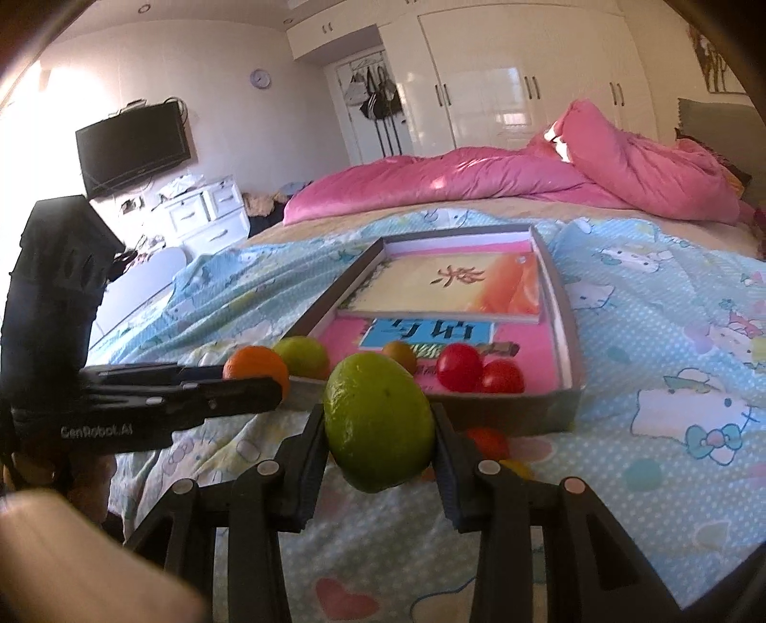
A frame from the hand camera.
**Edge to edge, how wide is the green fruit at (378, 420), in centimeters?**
Looks like 3.6 centimeters.

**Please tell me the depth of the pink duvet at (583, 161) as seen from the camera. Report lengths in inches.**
I'd say 18.5 inches.

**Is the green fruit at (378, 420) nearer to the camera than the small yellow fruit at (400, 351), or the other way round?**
The green fruit is the nearer one.

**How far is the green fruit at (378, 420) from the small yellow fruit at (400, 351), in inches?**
The distance is about 4.6 inches.

